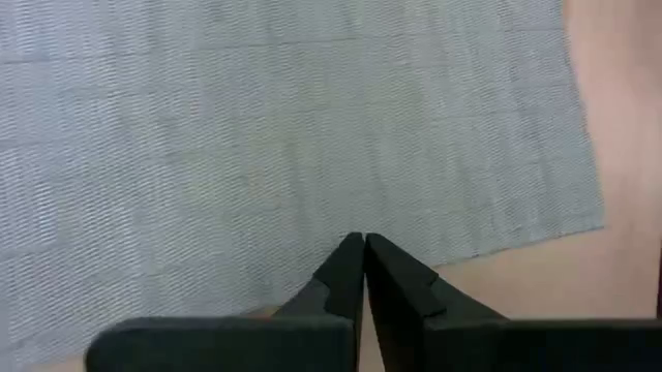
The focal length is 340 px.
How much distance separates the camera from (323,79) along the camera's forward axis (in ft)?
0.374

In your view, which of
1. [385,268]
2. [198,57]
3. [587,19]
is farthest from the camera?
[587,19]

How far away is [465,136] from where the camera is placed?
124 mm

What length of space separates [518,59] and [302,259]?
0.114 meters

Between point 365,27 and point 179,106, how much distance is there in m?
0.069

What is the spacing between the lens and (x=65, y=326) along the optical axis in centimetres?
9.3

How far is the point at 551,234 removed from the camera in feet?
0.427

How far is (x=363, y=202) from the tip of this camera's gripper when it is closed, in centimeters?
1.6

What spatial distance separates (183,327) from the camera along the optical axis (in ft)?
0.114

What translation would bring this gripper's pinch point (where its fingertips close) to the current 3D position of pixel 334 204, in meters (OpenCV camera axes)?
(-0.010, -0.014, 0.003)

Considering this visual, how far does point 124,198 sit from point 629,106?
0.649 ft

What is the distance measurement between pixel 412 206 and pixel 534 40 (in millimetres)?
86

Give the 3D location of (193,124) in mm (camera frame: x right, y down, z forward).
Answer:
(-44, -20, 104)

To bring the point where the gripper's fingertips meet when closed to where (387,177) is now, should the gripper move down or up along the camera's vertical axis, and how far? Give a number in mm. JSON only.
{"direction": "up", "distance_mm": 23}

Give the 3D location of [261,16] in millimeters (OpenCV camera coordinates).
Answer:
(-24, -58, 111)

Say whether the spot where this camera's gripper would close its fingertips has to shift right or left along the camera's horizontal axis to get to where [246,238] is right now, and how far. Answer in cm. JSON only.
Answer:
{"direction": "left", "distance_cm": 3.8}

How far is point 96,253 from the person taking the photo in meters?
0.096

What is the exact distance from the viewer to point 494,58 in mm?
129

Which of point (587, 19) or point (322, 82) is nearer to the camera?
point (322, 82)

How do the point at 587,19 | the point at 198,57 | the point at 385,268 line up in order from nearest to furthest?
the point at 385,268 → the point at 198,57 → the point at 587,19

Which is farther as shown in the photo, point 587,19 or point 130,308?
point 587,19

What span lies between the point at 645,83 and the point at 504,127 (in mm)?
76

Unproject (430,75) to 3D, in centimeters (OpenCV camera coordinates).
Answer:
(3.6, -4.2, 12.3)

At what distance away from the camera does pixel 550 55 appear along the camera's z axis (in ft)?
0.443

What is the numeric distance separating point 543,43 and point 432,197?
8.1 cm

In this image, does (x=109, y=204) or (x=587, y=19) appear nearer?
(x=109, y=204)

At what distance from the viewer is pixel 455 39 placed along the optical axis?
126 mm
